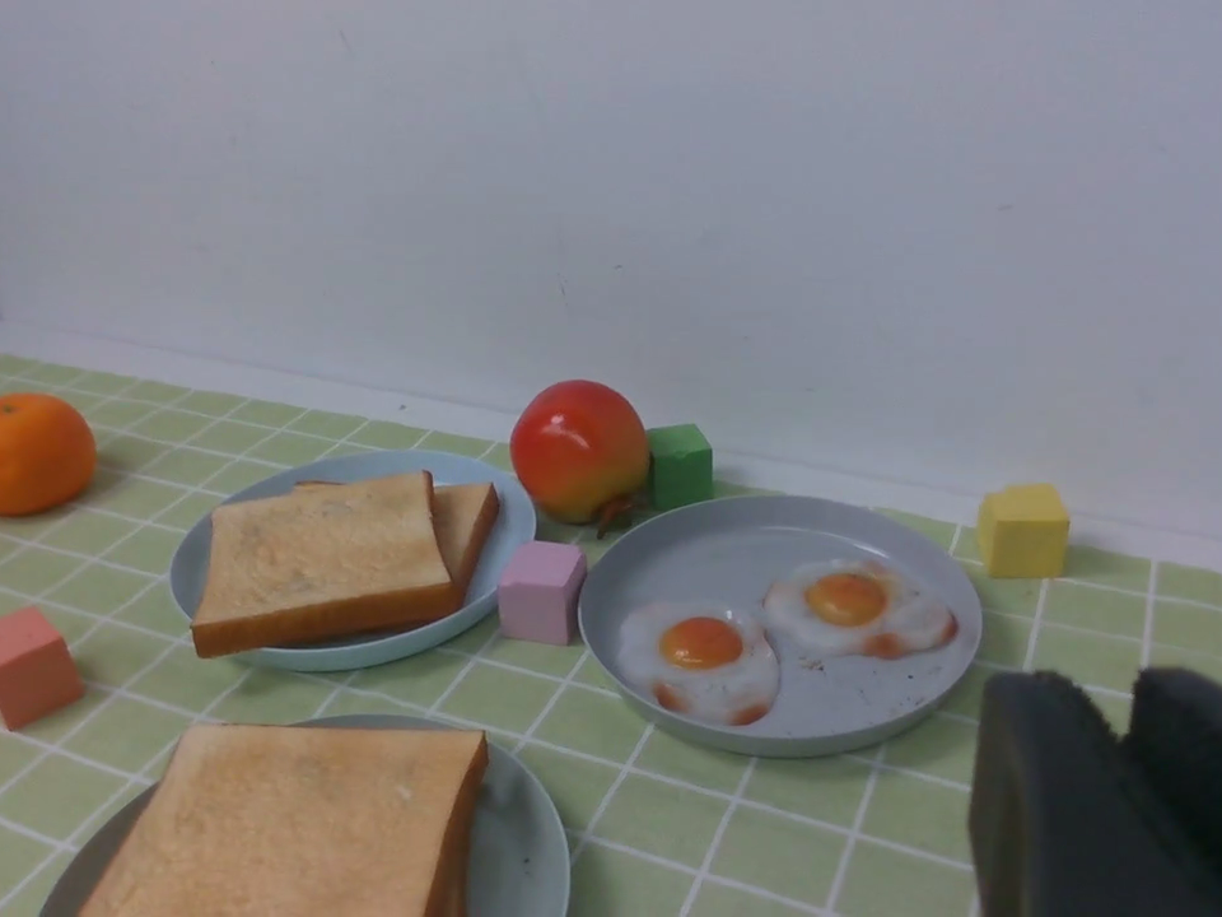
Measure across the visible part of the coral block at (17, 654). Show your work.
Physical size ≈ 4.9 cm
Edge pixels: (0, 618), (46, 714)
Size in the image = √((46 - 0)² + (714 - 618)²) = 106 px
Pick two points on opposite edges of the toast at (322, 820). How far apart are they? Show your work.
Physical size ≈ 11.6 cm
Edge pixels: (136, 820), (471, 820)
Size in the image = 471 - 136 = 335 px
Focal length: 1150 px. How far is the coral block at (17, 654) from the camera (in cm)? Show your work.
Depth = focal length · physical size / size in the image = 1150 · 4.9 / 106 = 53.2 cm
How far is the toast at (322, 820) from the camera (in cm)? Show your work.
Depth = focal length · physical size / size in the image = 1150 · 11.6 / 335 = 39.8 cm
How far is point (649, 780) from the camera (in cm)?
47.4
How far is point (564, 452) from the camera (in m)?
0.596
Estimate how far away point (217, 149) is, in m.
0.761
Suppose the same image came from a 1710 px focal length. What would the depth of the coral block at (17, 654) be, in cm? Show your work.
Depth = focal length · physical size / size in the image = 1710 · 4.9 / 106 = 79.0 cm
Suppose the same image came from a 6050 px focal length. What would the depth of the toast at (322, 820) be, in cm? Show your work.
Depth = focal length · physical size / size in the image = 6050 · 11.6 / 335 = 209.5 cm
